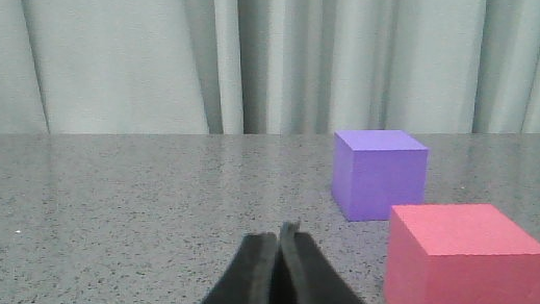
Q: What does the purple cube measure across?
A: 77 mm
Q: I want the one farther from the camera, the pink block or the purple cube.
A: The purple cube
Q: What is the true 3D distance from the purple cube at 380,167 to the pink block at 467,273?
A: 163 mm
